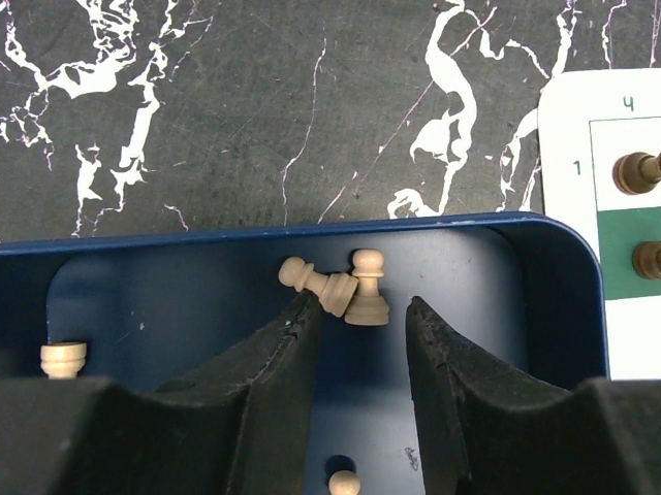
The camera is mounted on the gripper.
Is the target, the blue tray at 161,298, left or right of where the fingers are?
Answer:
Left
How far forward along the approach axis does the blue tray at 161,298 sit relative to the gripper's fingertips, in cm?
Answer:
1.2 centimeters
